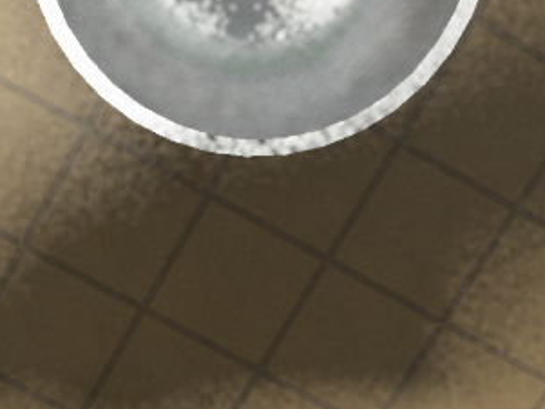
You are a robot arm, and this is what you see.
Is the point at x=96, y=58 nearer the camera than the point at x=535, y=371, or is it the reverse?
the point at x=96, y=58

Could you figure out which of the point at x=111, y=11 and the point at x=520, y=228 is farther away?
the point at x=520, y=228

How much distance separates the camera from the point at x=171, y=227?
0.175 m

What's the camera depth reading for the point at x=37, y=156?
0.169 m

